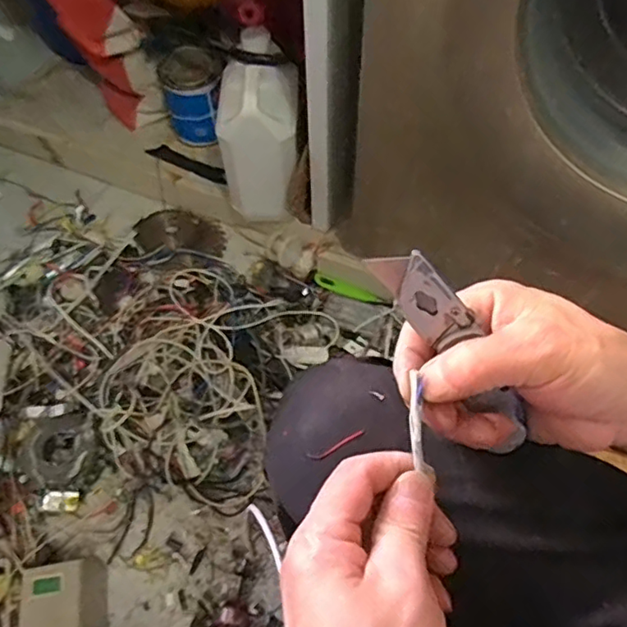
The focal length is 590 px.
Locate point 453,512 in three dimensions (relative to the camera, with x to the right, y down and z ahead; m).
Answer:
(0.075, 0.107, 0.318)

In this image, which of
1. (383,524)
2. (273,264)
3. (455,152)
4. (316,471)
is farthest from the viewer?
(273,264)

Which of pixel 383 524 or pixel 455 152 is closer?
pixel 383 524

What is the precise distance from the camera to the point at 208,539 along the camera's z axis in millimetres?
754

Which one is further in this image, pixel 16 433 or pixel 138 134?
pixel 138 134

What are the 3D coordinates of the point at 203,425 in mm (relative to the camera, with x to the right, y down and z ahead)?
(-148, 150, 788)

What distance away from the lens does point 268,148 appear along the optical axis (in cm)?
75.9

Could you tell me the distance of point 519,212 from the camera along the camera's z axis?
586mm

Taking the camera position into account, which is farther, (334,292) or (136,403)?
(334,292)

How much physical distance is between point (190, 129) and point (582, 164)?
2.115 ft

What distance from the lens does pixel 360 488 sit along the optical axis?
0.27 m

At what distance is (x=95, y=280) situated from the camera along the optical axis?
90.9cm

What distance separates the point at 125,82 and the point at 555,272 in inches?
29.37

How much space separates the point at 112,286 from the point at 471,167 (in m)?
0.57

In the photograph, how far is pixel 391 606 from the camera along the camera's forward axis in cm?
23.1

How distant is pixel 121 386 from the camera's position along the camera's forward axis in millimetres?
812

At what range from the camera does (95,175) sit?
40.43 inches

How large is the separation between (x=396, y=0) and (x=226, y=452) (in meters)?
0.58

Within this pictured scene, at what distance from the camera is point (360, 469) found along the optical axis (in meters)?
0.28

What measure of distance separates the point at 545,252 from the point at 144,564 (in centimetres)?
59.9

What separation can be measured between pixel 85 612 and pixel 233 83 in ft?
2.26

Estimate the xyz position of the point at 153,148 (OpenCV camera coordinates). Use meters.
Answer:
(-0.268, -0.275, 0.986)

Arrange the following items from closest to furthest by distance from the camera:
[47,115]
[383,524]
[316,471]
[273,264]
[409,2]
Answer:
1. [383,524]
2. [316,471]
3. [409,2]
4. [273,264]
5. [47,115]
